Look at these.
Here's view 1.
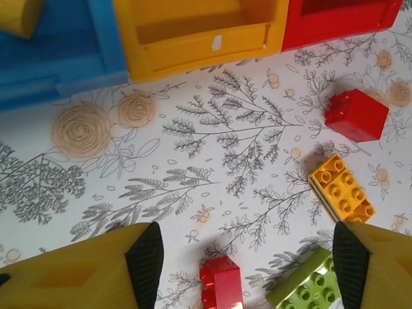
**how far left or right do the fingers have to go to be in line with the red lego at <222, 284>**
Something like 0.6 inches to the left.

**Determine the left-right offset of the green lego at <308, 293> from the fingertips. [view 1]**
For the green lego at <308, 293>: 1.9 inches to the right.

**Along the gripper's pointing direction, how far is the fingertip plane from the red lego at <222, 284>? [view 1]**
The red lego at <222, 284> is 3.1 inches ahead.

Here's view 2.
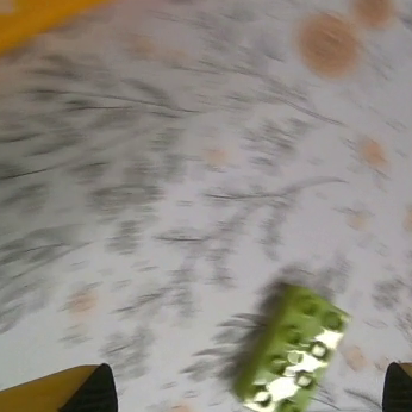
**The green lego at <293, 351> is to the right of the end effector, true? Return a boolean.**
True

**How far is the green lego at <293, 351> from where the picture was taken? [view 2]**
About 8.9 inches.

